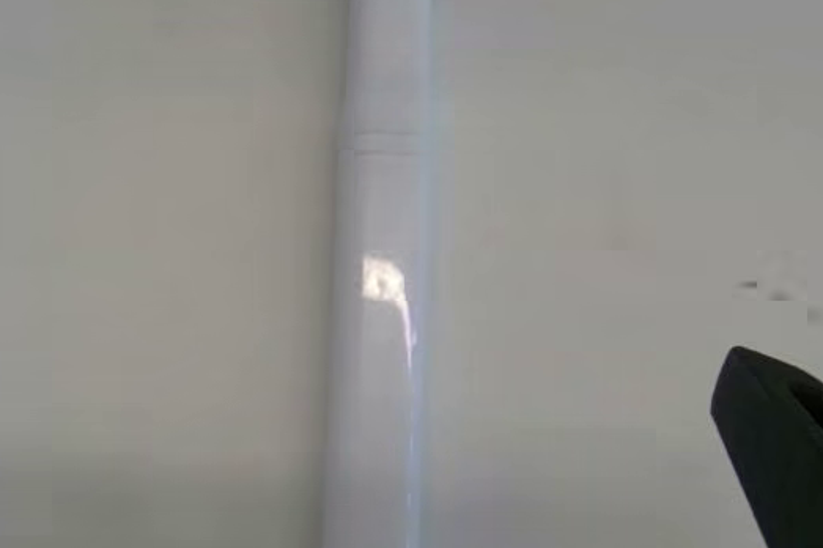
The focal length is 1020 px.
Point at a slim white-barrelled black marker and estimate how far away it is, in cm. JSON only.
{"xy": [378, 381], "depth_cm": 17.6}
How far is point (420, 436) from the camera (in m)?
0.181
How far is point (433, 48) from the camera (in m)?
0.185
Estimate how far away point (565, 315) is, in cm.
18.3
